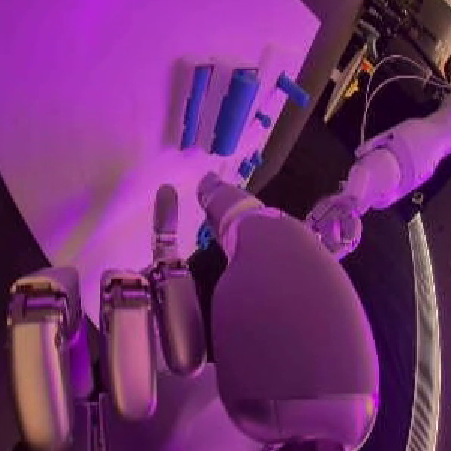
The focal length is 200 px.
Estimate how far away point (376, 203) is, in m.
0.280
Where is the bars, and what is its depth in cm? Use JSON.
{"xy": [234, 111], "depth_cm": 14.3}
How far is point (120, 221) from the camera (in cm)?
16.3
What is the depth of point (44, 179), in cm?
8.4
